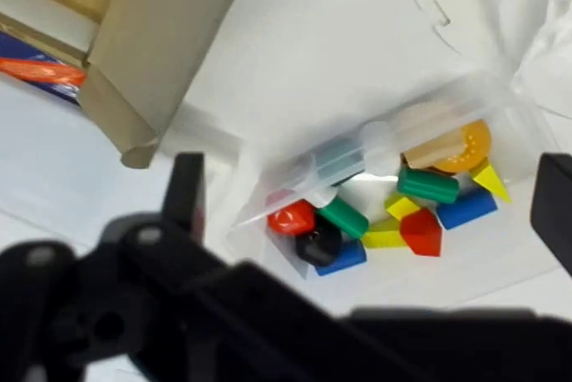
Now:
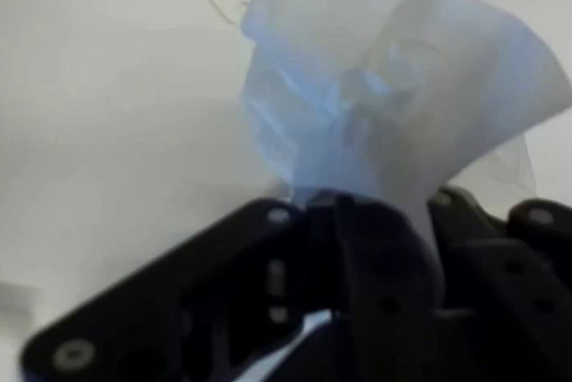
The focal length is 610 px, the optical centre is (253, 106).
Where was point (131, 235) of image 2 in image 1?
[320, 121]
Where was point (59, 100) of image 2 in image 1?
[302, 35]
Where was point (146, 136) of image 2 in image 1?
[347, 65]
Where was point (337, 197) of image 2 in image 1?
on the gripper
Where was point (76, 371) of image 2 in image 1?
on the gripper
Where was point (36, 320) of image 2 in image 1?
[246, 159]
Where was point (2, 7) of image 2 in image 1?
out of view
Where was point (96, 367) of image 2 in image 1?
on the gripper
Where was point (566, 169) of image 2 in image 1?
out of view
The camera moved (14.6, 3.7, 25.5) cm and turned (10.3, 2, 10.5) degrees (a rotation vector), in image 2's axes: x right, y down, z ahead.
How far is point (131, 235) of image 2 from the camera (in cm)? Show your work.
In image 1: (320, 121)
Lens distortion: small
Corrected for the turn = (320, 121) rotated by (-10.3, -2, -10.5) degrees = (311, 221)
Disparity in x = 311 - 131 = 180 px
Pixels from centre = 311 - 253 = 58 px
Depth = (focal length × move right - pixels from centre × move ahead) / disparity = (610 × 14.6 - 58 × 25.5) / 180 = (8906 - 1479) / 180 = 7427 / 180 = 41.3 cm
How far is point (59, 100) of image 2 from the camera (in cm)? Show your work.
In image 1: (302, 35)
Lens distortion: small
Corrected for the turn = (302, 35) rotated by (-10.3, -2, -10.5) degrees = (277, 139)
Disparity in x = 277 - 59 = 218 px
Pixels from centre = 277 - 253 = 24 px
Depth = (focal length × move right - pixels from centre × move ahead) / disparity = (610 × 14.6 - 24 × 25.5) / 218 = (8906 - 612) / 218 = 8294 / 218 = 38.0 cm
